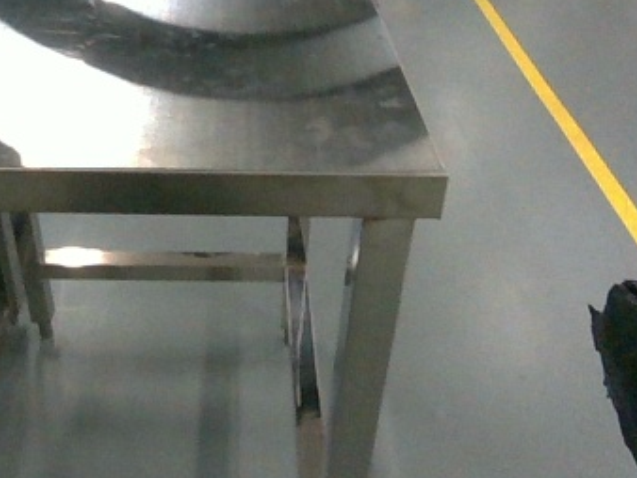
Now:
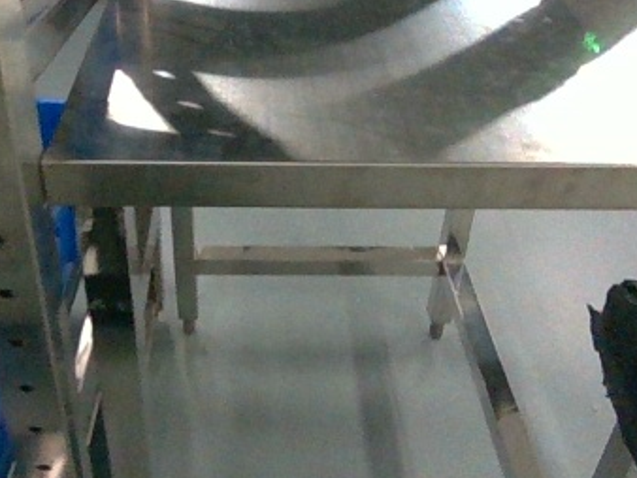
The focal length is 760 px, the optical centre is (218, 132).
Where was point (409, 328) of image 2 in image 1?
[265, 334]
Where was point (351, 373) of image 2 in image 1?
[199, 378]
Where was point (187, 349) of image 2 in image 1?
[40, 352]
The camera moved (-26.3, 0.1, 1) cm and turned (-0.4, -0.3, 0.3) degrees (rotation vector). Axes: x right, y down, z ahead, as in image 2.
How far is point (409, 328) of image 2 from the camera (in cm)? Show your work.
Same point in image 1: (265, 334)
Lens distortion: small
Corrected for the turn = (265, 334) rotated by (0.4, 0.3, -0.3) degrees = (270, 328)
Shift in x = 270 − 409 = -139 px
Pixels from centre = 270 − 218 = 52 px
Depth = (focal length × move right − pixels from centre × move ahead) ÷ shift = (760 × (-26.3) − 52 × 1) ÷ (-139) = (-19988 − 52) ÷ (-139) = -20040 ÷ (-139) = 144.2 cm
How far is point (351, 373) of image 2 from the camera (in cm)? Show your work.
Same point in image 1: (199, 378)
Lens distortion: small
Corrected for the turn = (199, 378) rotated by (0.4, 0.3, -0.3) degrees = (204, 372)
Shift in x = 204 − 351 = -147 px
Pixels from centre = 204 − 218 = -14 px
Depth = (focal length × move right − pixels from centre × move ahead) ÷ shift = (760 × (-26.3) − (-14) × 1) ÷ (-147) = (-19988 − (-14)) ÷ (-147) = -19974 ÷ (-147) = 135.9 cm
